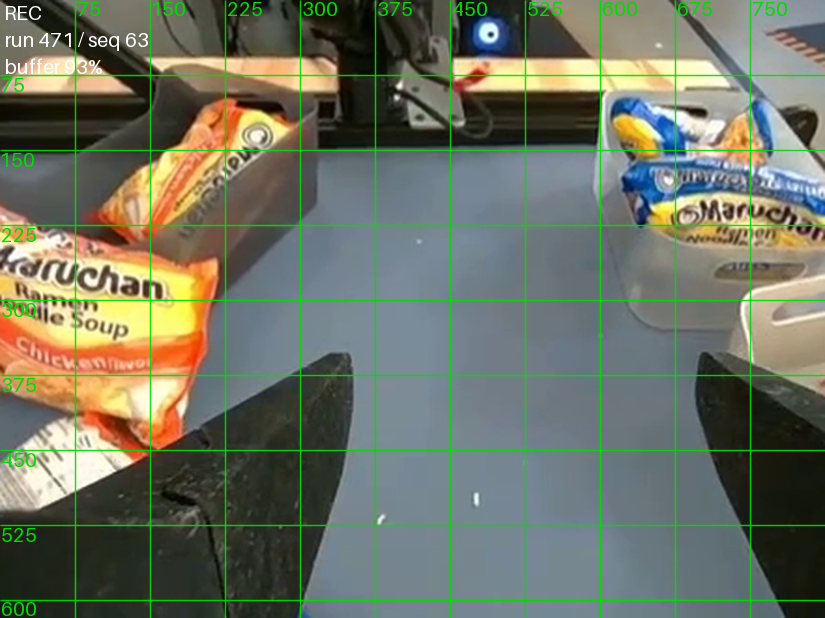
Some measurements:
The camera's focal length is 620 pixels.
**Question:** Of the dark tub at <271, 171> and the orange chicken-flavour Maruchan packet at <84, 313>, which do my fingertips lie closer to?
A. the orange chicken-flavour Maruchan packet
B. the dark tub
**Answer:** A.

